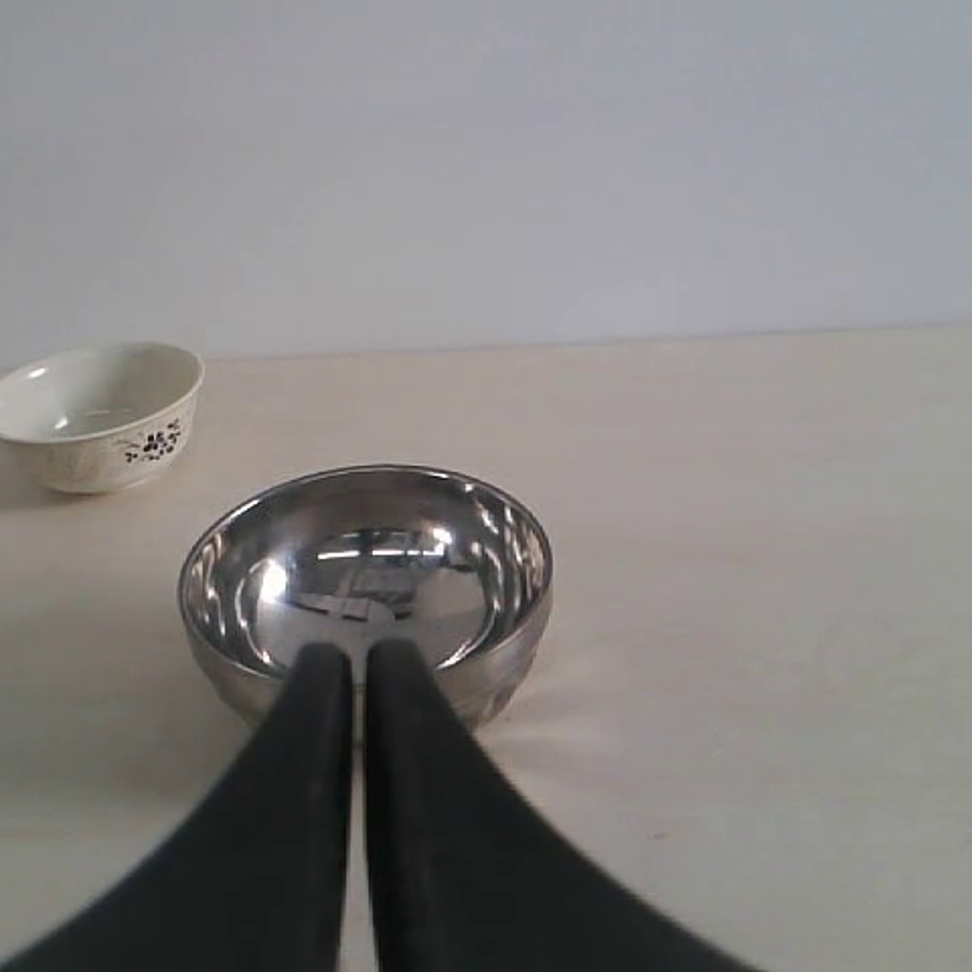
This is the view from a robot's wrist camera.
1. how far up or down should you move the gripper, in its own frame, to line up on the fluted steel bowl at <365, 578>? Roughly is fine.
Shift 0.12 m down.
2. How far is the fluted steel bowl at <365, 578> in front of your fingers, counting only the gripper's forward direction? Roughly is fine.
Close to 0.26 m.
